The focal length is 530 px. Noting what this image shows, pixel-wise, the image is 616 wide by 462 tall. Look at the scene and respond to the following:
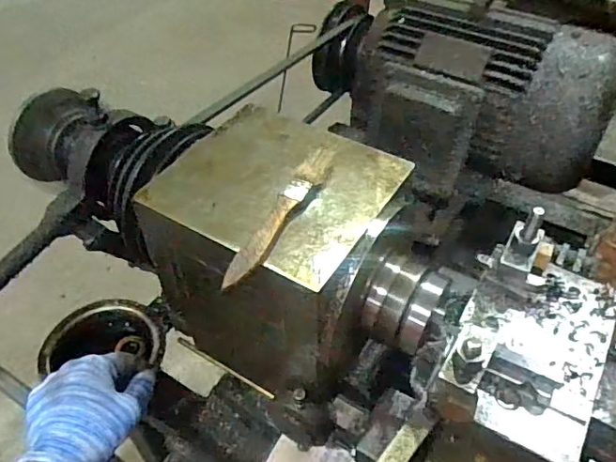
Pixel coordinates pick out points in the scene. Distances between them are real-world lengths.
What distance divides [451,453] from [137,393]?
0.26m

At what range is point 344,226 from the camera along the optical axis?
39.0 cm

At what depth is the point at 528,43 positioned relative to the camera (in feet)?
1.97

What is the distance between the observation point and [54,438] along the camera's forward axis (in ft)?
1.28

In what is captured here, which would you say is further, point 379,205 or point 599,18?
point 599,18

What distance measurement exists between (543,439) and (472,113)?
0.33 m

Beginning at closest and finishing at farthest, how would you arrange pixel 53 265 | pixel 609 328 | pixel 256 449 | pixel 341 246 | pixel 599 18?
pixel 341 246, pixel 609 328, pixel 256 449, pixel 599 18, pixel 53 265

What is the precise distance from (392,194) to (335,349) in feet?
0.42

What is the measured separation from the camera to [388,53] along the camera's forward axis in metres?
0.65

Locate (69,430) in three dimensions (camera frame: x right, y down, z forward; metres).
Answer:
(-0.178, 0.150, 0.396)

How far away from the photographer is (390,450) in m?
0.40

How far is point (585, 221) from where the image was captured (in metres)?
0.83

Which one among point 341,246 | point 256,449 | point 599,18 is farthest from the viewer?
point 599,18

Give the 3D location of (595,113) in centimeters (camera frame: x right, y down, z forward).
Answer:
(30.9, -12.7, 56.8)

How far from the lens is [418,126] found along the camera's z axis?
0.60 meters

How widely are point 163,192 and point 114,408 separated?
17.6cm

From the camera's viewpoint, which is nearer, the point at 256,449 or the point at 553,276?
the point at 553,276

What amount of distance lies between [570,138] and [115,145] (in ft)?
1.59

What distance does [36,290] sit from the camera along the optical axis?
1.60 metres

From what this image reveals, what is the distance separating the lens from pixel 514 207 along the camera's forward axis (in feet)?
2.77

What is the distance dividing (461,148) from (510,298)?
0.651ft

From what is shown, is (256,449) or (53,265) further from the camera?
(53,265)

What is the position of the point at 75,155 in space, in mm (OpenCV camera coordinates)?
(-229, -74, 520)
